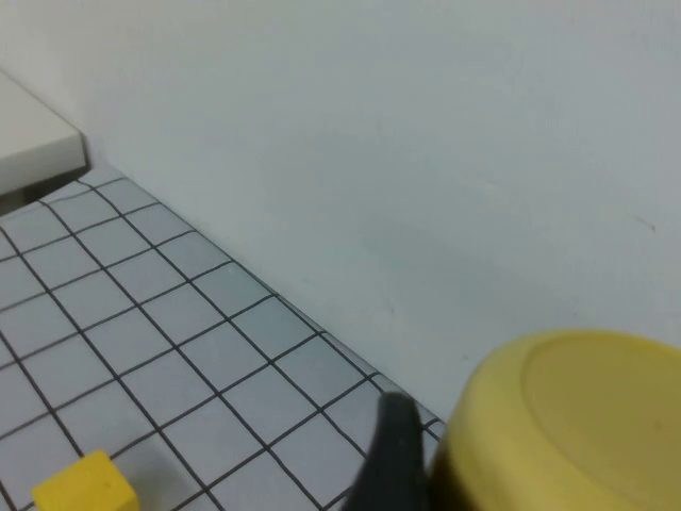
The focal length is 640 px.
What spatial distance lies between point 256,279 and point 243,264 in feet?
0.05

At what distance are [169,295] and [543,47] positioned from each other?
0.30 meters

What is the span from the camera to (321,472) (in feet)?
1.16

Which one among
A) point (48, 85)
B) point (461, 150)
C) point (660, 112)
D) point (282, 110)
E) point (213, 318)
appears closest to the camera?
point (660, 112)

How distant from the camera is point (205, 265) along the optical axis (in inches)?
18.38

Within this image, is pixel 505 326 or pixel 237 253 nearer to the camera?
pixel 505 326

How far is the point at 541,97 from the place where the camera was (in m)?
0.22

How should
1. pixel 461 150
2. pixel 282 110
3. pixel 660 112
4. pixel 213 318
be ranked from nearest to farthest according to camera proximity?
pixel 660 112 → pixel 461 150 → pixel 282 110 → pixel 213 318

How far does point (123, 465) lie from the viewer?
13.74 inches

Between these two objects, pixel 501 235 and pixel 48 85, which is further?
pixel 48 85

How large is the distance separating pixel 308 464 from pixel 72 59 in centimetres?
34.2

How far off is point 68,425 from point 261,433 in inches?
4.22

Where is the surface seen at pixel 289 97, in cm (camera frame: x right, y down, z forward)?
(-2.1, -8.2, 31.8)

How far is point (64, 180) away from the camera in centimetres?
57.7

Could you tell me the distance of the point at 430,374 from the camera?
349 millimetres

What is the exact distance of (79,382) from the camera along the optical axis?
383 mm

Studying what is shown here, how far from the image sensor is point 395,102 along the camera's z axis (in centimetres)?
27.1

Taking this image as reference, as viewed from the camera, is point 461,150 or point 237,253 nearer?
point 461,150

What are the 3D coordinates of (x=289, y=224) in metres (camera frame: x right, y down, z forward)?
(-0.024, -0.023, 0.376)

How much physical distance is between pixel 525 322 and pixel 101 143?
39.1cm

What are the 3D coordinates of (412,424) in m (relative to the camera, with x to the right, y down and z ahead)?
(0.012, 0.024, 0.098)

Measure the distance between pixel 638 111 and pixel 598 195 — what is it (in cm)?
3.2

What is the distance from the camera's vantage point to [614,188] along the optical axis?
219 mm
